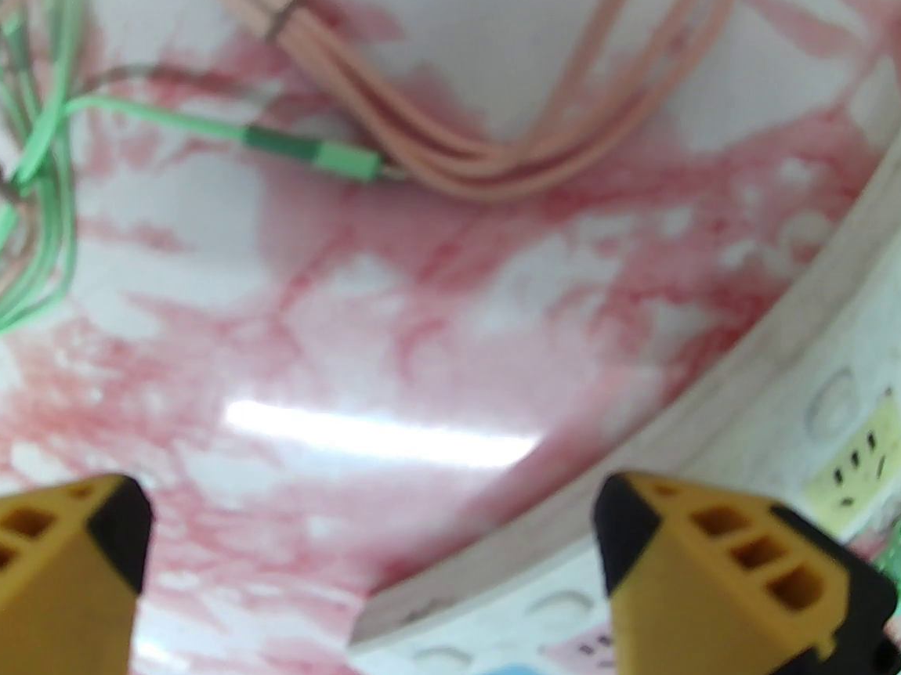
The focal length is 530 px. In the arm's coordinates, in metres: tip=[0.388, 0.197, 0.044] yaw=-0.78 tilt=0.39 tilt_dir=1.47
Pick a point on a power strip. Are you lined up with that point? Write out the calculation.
Power strip: pixel (714, 453)
Going straight down, the gripper lands at: (424, 421)
Error right in the picture ≈ 0.072 m
Error up in the picture ≈ 0.004 m
Picture right, in the arm's axes = (cos(yaw), sin(yaw)) = (cos(-0.78), sin(-0.78)) = (0.711, -0.703)
Picture up, in the arm's axes = (-sin(yaw), cos(yaw)) = (0.703, 0.711)
Move = error right · picture right + error up · picture up = 0.072 · (0.711, -0.703) + 0.004 · (0.703, 0.711) = (0.054, -0.048) m
Goal = tip + move = (0.388, 0.197) + (0.054, -0.048) = (0.442, 0.149) m
Distance to move = √(0.054² + (-0.048)²) = 0.072 m
Lined up (within 0.02 m)? 0.072 ≥ 0.02, so no
